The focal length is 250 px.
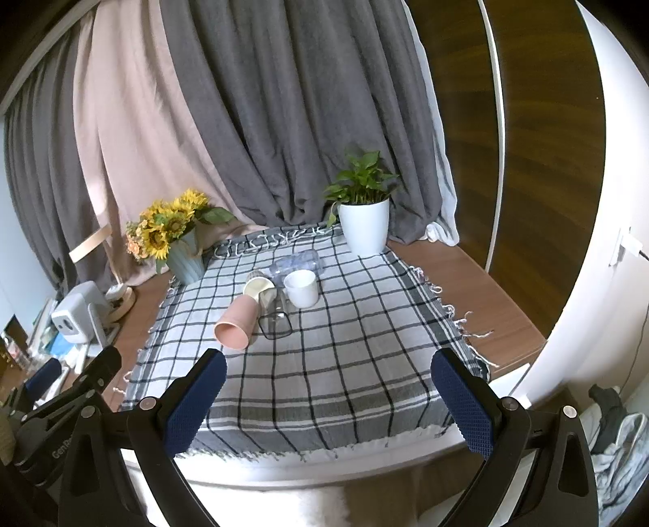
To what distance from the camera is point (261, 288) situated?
0.53 m

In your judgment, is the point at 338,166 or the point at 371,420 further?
the point at 338,166

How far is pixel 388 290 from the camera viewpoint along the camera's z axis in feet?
1.77

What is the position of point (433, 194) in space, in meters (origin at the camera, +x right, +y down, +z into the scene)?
(0.294, -0.231, 0.613)

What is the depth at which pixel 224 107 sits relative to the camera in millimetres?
520

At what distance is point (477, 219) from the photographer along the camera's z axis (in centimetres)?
53.8

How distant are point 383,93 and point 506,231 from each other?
441 mm

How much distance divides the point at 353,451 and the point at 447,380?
458 millimetres

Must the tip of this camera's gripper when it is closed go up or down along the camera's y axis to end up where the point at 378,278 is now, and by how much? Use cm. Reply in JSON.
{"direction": "up", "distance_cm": 3.5}

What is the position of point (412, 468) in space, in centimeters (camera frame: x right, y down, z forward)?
(33.9, 75.8, 72.6)

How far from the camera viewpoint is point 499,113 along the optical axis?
327 millimetres

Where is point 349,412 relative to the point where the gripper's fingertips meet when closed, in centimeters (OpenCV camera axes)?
(3.1, 16.1, 19.8)

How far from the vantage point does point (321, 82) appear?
1.728 ft

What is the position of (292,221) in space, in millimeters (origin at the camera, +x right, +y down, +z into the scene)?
(-114, -185, 800)

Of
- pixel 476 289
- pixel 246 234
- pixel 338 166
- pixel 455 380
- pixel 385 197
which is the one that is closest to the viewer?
pixel 455 380

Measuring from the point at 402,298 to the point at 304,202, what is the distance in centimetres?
42.0

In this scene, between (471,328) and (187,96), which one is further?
(187,96)

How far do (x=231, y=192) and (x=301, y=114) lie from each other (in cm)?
35.5

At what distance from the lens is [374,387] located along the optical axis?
0.35m

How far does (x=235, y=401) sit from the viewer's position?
1.181 ft

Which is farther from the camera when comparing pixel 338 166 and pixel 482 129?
pixel 338 166

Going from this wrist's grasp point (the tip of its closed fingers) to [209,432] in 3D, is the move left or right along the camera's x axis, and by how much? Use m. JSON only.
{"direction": "left", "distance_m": 0.199}

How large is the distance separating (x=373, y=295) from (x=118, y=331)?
2.457 ft

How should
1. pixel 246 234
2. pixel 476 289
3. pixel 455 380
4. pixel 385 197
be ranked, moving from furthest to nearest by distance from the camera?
pixel 246 234 > pixel 385 197 > pixel 476 289 > pixel 455 380

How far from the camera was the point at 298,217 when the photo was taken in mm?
808

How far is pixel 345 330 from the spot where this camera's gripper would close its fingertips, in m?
0.34

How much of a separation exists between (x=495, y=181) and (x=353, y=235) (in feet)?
1.27
